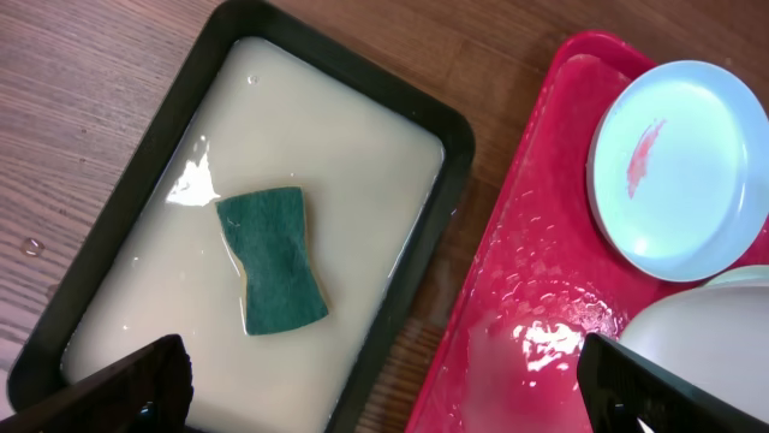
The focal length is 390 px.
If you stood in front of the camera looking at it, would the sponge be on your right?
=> Yes.
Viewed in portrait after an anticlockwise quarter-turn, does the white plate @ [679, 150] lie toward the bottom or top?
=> Top.
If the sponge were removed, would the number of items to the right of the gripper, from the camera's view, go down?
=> No.
